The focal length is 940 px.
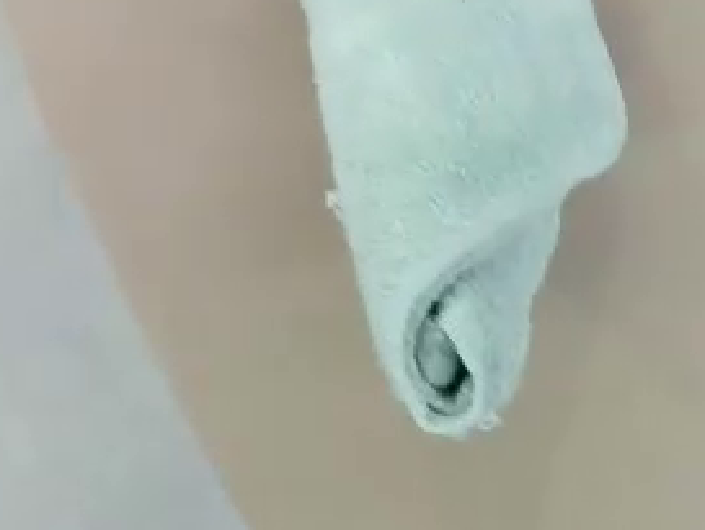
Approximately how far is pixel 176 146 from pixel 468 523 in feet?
0.705

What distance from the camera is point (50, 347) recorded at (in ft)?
5.027

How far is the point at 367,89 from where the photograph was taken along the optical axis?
223 millimetres

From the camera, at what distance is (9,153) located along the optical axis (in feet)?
4.744

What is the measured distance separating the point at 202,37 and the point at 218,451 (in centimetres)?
19.1

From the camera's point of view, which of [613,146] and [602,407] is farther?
[602,407]

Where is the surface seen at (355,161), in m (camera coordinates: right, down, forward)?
(0.000, -0.023, 0.211)

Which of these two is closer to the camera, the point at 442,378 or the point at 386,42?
the point at 442,378

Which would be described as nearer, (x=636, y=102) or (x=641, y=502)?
(x=636, y=102)

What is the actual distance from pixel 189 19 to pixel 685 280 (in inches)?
9.19

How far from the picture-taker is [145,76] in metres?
0.397

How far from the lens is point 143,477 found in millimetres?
1563

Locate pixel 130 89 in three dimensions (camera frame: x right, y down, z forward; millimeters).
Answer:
(-99, -77, 401)

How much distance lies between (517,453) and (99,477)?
132.8cm

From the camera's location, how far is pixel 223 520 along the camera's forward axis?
5.082 ft

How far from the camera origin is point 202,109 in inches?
15.55

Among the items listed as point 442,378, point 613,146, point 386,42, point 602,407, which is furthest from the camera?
point 602,407

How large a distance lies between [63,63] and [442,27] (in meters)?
0.233

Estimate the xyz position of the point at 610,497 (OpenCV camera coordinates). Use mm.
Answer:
(114, 104, 398)

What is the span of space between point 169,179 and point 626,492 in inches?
9.67

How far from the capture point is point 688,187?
0.353 m

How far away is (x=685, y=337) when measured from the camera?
370 millimetres

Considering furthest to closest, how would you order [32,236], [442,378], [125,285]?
1. [32,236]
2. [125,285]
3. [442,378]
